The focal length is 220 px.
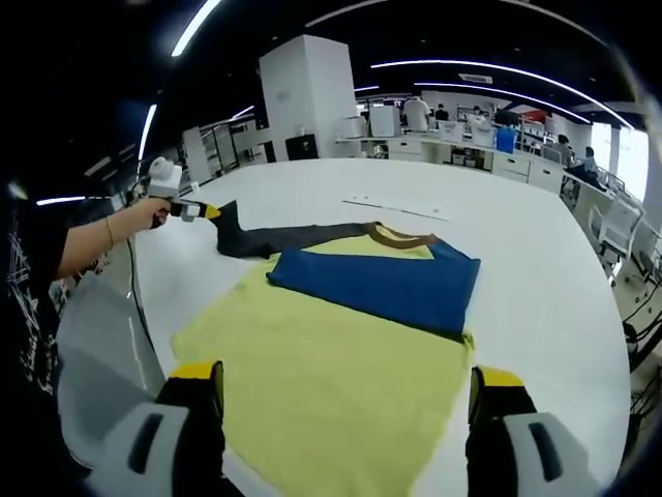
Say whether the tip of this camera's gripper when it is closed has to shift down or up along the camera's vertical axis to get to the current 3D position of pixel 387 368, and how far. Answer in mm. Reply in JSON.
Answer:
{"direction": "down", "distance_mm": 52}

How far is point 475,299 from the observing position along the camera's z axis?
258 millimetres

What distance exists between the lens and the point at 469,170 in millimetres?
804

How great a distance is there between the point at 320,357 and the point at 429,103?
300.31 inches

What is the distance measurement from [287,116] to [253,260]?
3.047m

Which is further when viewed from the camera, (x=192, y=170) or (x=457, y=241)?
(x=192, y=170)

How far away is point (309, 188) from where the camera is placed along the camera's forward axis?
749 millimetres

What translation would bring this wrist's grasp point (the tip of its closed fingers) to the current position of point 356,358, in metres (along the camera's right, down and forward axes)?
(0.004, 0.046, 0.092)

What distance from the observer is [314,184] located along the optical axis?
786 mm

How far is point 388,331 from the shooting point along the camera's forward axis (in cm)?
24.2

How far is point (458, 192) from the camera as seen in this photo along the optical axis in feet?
1.921

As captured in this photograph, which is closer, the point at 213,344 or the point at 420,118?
the point at 213,344

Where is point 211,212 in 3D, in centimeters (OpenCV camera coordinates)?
(-27.8, -11.1, 39.5)

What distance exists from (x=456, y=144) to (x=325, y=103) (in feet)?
5.972

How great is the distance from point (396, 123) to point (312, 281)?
2526 mm

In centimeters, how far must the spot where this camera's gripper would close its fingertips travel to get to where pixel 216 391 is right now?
8.6

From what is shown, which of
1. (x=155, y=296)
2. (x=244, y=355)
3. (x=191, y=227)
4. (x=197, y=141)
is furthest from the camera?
(x=197, y=141)

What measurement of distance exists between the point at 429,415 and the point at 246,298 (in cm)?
29.5

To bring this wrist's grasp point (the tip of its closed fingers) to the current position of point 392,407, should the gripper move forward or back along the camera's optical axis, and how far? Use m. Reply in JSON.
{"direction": "forward", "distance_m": 0.042}

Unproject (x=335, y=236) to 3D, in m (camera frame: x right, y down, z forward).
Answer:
(-0.013, -0.056, 0.427)

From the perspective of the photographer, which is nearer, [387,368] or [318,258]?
[387,368]

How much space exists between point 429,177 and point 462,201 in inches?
9.89

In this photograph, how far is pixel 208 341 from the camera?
253mm

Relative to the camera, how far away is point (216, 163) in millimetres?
5262

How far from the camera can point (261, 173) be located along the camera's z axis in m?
1.235

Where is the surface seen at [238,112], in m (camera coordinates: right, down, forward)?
(-3.157, -4.640, 4.871)

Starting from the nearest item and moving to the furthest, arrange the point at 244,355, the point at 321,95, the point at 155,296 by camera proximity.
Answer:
the point at 244,355 < the point at 155,296 < the point at 321,95
